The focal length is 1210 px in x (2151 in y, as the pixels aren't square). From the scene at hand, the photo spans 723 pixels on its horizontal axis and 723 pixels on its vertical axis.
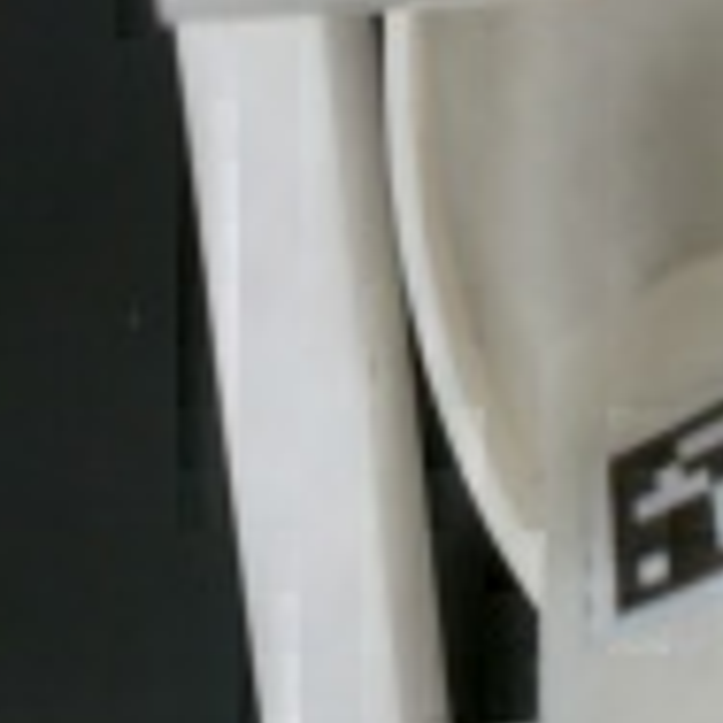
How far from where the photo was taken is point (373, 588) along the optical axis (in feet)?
0.537

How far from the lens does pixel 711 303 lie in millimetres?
145

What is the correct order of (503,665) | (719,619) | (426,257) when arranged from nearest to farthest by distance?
(719,619), (426,257), (503,665)

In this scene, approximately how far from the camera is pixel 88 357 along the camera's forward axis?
0.670 feet

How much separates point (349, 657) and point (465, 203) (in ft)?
0.135

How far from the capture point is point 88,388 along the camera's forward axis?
0.672 ft

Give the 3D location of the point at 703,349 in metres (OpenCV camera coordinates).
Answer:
(0.039, -0.001, 0.138)

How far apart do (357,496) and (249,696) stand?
48 millimetres

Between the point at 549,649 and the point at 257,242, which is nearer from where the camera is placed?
the point at 549,649

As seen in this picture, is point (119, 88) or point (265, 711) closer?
point (265, 711)

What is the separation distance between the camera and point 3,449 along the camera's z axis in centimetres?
21.0

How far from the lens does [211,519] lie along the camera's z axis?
0.661 ft

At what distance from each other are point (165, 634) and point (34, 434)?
0.030 m

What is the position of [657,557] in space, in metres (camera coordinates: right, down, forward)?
(0.029, 0.011, 0.117)

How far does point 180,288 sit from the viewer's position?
7.84 inches

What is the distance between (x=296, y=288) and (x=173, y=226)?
43 mm

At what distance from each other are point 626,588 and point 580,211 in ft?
0.207

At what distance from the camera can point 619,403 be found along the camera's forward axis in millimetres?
140

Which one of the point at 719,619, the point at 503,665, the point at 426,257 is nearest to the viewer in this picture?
the point at 719,619

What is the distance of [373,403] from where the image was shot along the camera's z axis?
0.538 feet

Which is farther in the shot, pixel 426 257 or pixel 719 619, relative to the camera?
pixel 426 257

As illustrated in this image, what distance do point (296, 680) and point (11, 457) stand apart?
0.068 meters

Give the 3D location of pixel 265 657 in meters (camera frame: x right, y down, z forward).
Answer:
(-0.013, 0.023, 0.168)
